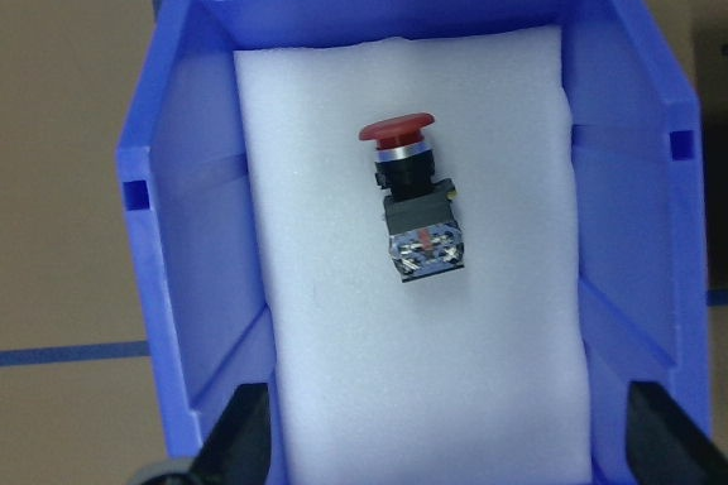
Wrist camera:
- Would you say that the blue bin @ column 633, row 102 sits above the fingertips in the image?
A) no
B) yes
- B
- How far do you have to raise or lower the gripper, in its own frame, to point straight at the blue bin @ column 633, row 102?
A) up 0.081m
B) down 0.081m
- A
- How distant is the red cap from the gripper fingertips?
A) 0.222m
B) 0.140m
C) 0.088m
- B
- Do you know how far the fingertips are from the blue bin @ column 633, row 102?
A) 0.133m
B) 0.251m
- A
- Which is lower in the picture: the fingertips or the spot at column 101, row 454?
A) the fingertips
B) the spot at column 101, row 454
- B
